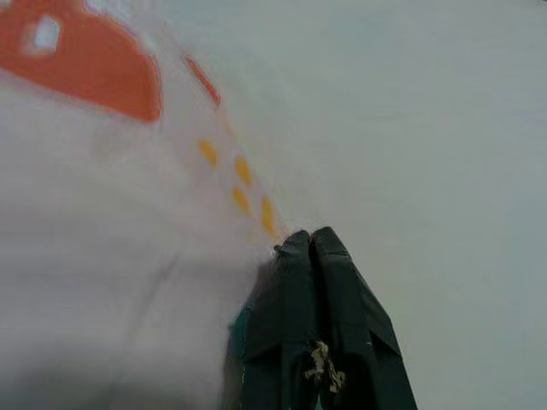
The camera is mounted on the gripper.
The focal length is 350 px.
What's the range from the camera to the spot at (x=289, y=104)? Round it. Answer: It's roughly 38 centimeters from the lens.
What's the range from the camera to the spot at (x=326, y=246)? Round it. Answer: It's roughly 9 centimeters from the lens.
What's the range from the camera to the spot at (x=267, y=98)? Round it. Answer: It's roughly 38 centimeters from the lens.
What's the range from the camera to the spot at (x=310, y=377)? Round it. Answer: It's roughly 6 centimeters from the lens.
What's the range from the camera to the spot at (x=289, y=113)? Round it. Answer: It's roughly 37 centimeters from the lens.
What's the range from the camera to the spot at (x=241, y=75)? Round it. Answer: It's roughly 41 centimeters from the lens.
